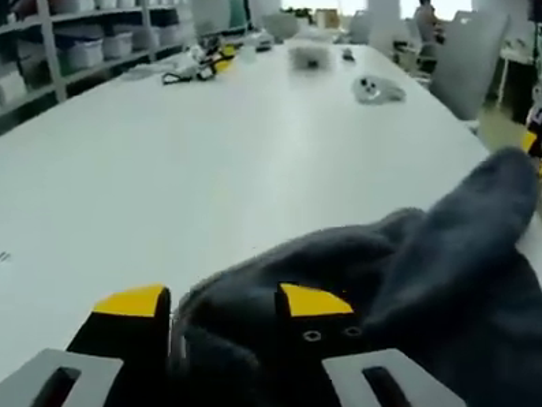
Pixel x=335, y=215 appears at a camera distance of 11 inches.
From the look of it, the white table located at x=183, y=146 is 17 inches from the camera.
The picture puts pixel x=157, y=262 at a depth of 9 inches.
